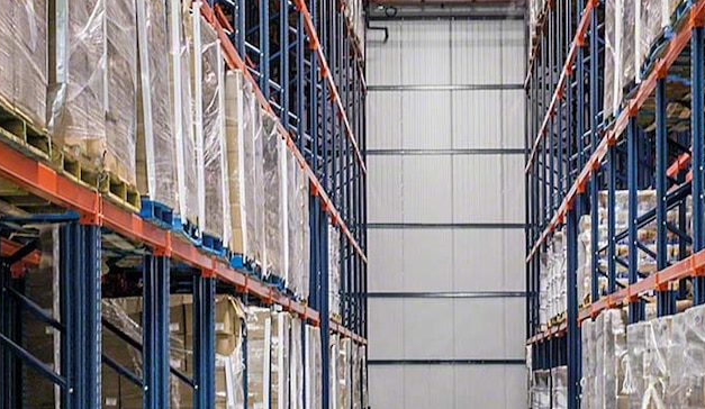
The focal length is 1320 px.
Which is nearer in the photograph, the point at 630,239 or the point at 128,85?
the point at 128,85

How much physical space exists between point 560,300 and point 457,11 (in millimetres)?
10293

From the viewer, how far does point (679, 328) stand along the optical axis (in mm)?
9276

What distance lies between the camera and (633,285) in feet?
40.3

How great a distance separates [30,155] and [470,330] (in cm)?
2263

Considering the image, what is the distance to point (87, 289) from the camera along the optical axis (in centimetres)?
672

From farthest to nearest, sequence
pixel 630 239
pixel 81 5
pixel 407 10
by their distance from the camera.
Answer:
pixel 407 10
pixel 630 239
pixel 81 5

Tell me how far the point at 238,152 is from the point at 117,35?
11.0ft

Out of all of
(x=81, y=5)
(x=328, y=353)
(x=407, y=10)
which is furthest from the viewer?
(x=407, y=10)

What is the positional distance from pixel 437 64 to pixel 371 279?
4.84 metres

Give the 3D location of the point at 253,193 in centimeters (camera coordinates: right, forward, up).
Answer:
(-82, 1094, 9)

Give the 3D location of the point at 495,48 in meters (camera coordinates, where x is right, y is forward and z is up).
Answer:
(3.09, 28.25, 3.37)

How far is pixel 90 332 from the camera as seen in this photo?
6.73 meters

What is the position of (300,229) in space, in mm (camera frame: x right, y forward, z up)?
(-575, 14750, -282)

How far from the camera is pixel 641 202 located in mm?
14542

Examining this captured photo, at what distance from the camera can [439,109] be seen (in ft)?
92.5

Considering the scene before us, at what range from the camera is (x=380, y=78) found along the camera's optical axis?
2840 cm

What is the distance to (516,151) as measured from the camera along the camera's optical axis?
27975 millimetres

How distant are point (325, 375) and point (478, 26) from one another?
12275mm

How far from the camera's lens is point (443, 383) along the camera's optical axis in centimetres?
2753

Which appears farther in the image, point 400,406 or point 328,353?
point 400,406

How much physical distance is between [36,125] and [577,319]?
13.5 meters

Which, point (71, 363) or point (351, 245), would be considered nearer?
point (71, 363)
